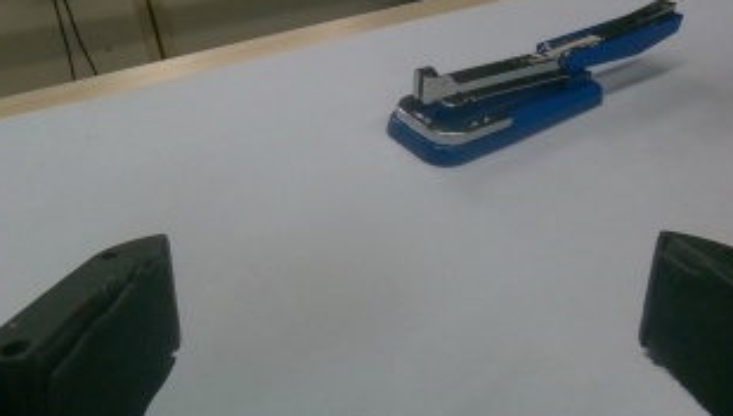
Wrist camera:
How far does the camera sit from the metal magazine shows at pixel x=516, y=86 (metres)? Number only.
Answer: 0.290
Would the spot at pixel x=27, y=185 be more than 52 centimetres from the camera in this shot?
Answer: No.
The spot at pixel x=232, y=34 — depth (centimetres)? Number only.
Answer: 148.9
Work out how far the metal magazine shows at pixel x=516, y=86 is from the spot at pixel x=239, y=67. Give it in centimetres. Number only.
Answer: 19.9
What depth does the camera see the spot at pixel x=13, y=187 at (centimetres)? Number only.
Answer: 26.1
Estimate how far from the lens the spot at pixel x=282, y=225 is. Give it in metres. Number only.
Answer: 0.233
